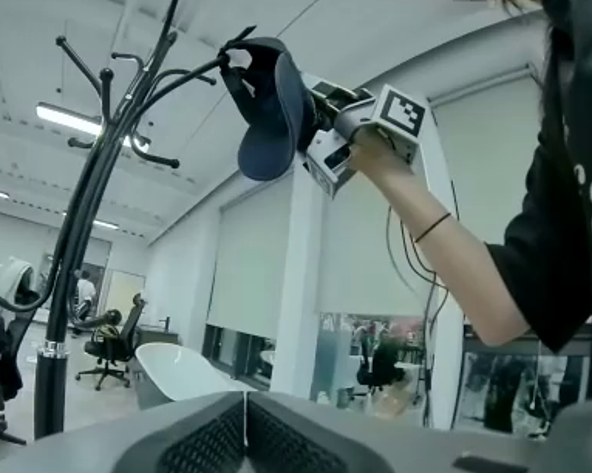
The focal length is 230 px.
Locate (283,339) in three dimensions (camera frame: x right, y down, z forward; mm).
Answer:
(-70, 732, 1567)

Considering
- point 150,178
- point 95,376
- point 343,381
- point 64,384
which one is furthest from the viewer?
point 150,178

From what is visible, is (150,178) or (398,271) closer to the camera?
(398,271)

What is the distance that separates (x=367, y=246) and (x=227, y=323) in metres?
1.747

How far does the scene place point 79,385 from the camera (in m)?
1.494

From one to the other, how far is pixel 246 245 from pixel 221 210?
98.1cm

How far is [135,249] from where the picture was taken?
12.684 feet

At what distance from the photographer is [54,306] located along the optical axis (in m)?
0.224

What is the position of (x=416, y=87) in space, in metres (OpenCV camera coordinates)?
(0.848, -1.022, 1.471)

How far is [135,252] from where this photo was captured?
3.857 m

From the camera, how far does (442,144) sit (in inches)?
56.80

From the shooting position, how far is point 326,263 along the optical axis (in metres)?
1.714

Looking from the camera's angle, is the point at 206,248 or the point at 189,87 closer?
the point at 189,87

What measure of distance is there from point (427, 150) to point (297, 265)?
1.119 m

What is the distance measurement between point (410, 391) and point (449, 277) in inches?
54.52

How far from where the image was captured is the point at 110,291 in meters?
3.412

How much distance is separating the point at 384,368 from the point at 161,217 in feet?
14.237

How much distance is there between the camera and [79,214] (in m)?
0.277

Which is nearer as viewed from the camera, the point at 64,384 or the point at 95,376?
the point at 64,384

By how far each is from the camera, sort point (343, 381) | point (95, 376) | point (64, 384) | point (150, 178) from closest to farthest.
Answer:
1. point (64, 384)
2. point (343, 381)
3. point (95, 376)
4. point (150, 178)

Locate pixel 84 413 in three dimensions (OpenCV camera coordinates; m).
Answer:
(-1.732, 1.471, 1.090)

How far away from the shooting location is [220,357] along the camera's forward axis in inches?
104.36

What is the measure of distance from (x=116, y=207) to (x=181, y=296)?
248.1 centimetres
